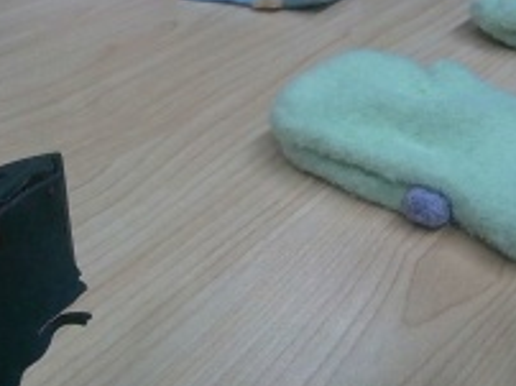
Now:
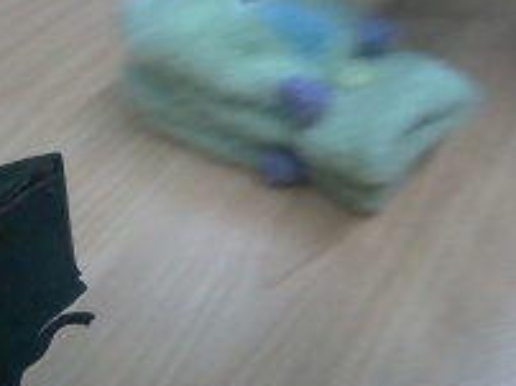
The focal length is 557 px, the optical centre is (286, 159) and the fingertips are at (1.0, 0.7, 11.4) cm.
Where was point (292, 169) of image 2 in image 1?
[437, 213]
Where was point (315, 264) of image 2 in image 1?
[466, 308]
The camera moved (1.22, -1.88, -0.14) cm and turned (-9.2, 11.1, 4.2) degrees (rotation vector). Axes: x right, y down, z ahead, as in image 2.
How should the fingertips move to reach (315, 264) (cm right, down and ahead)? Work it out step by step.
Same point in image 1: (466, 308)
Lens distortion: small
Corrected for the turn = (466, 308) rotated by (9.2, -11.1, -4.2) degrees = (356, 202)
Disparity in y = 202 - 264 = -62 px
Pixels from centre = 202 - 159 = 43 px
Depth = (focal length * move down - pixels from centre * move ahead) / disparity = (557 * (-1.88) - 43 * (-0.14)) / (-62) = (-1047.16 - (-6.02)) / (-62) = -1041.14 / (-62) = 16.8 cm
Right of the camera = (x - centre x) * depth / focal length = (315 - 286) * 16.8 / 557 = 0.9 cm
Down from the camera = (y - centre y) * depth / focal length = (264 - 159) * 16.8 / 557 = 3.2 cm
From the fingertips = (right, down, depth) - fingertips = (0.9, 3.2, 16.8) - (1.0, 0.7, 11.4) = (-0.1, 2.5, 5.4) cm
Between the fingers? no
